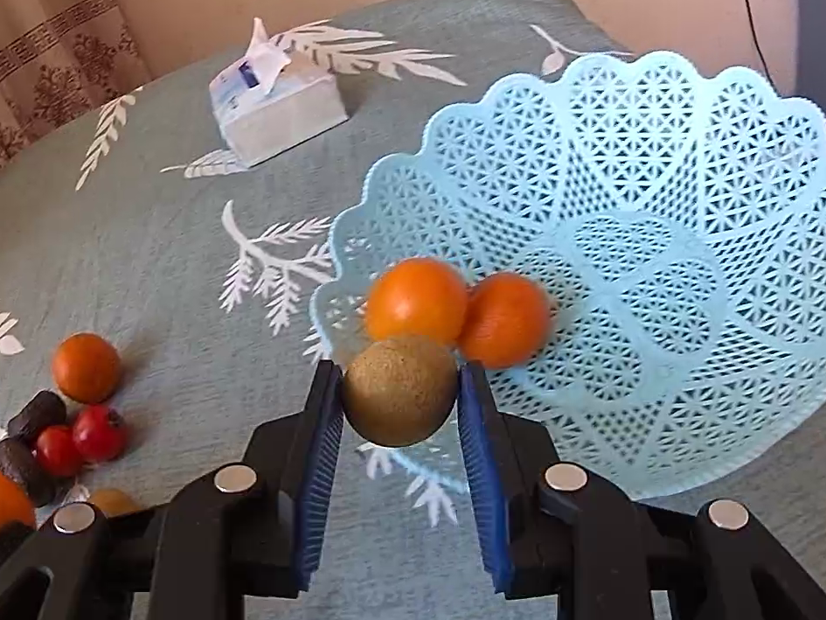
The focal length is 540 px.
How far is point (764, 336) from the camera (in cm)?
15.9
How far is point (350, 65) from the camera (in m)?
0.495
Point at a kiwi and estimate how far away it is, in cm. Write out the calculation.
Pixel: (401, 390)
Opposite edges: (343, 391), (456, 391)
Apparent span = 456 - 343 = 113 px
Physical span ~ 2.5 cm
Depth = focal length * physical span / apparent span = 540 * 2.5 / 113 = 11.9 cm
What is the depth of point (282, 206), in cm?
34.7
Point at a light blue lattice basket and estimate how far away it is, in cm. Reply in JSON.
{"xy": [708, 231], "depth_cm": 21.2}
